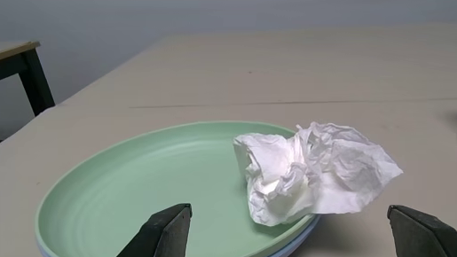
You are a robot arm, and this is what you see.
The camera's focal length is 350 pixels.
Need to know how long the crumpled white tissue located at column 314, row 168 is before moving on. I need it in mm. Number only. 76
